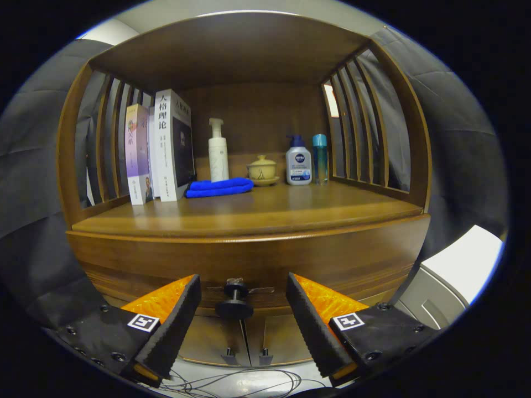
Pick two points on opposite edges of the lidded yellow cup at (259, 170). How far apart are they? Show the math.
Physical size ≈ 7.1 cm
Edges: (247, 173), (276, 168)
Apparent size = √((276 − 247)² + (173 − 168)²) = 29 px
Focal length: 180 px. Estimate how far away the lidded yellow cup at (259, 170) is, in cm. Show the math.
Distance from the camera = focal length × physical size / apparent size = 180 × 7.1 / 29 = 44.1 cm
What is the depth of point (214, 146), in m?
0.38
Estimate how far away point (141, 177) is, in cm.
31.1
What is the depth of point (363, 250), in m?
0.17
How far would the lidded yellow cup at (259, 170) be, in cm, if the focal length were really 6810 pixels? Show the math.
Distance from the camera = focal length × physical size / apparent size = 6810 × 7.1 / 29 = 1667.3 cm
